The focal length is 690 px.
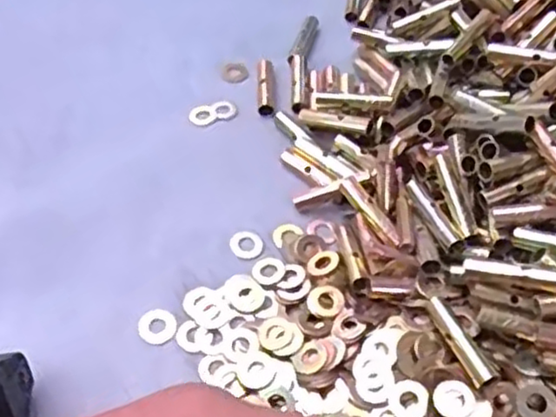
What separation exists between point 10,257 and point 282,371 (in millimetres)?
144

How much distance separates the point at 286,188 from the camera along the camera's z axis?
1.222ft

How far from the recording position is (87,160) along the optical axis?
15.04 inches

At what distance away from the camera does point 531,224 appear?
0.300 metres

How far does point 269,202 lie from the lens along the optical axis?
36.8 centimetres

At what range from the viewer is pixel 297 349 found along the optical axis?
313 millimetres

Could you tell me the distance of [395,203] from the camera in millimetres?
343

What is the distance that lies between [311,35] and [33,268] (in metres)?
0.230

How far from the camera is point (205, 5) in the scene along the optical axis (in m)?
0.468

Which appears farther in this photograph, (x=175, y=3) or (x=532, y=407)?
(x=175, y=3)

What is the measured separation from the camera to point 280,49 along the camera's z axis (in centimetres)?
45.5

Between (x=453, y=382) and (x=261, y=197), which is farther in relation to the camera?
(x=261, y=197)

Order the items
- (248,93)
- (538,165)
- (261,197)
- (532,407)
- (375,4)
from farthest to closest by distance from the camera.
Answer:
(375,4)
(248,93)
(261,197)
(538,165)
(532,407)

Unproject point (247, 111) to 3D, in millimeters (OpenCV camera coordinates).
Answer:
(-18, -57, 409)

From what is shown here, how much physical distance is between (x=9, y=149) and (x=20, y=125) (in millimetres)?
18

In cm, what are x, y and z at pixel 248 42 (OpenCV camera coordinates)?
(-1.9, -10.8, 45.0)

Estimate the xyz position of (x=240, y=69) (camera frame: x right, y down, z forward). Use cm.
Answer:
(-2.4, -8.8, 43.7)

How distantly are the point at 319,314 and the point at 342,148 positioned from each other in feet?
0.337

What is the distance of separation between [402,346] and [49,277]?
0.170 m

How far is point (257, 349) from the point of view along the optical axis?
31.4 cm

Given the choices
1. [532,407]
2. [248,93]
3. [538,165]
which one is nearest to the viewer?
[532,407]

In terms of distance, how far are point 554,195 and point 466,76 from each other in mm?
126

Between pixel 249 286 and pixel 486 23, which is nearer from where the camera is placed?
pixel 249 286
